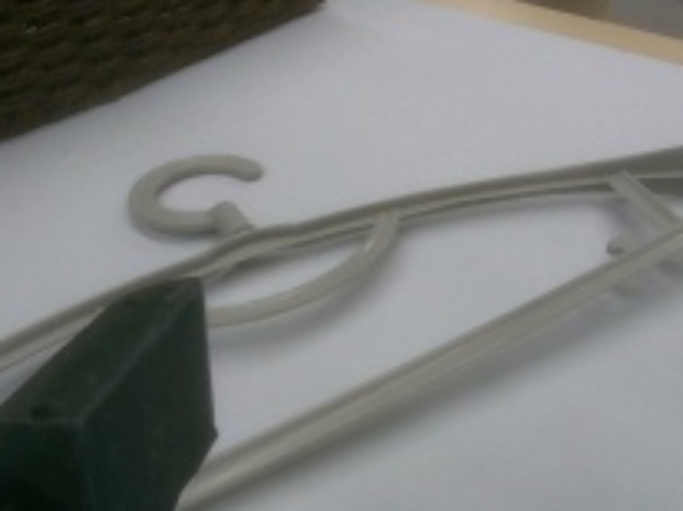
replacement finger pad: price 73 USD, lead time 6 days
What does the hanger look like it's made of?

Plastic, by the look of it.

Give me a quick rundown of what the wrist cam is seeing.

A light grey clothes hanger is lying on a white surface, with its hook toward the upper left. A dark woven item sits in the top left corner, and a dark gripper finger covers part of the lower left. The image is somewhat blurry.

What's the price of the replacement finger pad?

73 USD

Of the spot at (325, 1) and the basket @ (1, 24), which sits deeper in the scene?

Looks like the spot at (325, 1).

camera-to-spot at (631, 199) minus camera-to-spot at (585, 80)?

Something like -11.0 centimeters.

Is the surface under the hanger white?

Yes, it's white.

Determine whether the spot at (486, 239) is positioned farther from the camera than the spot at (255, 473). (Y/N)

Y.

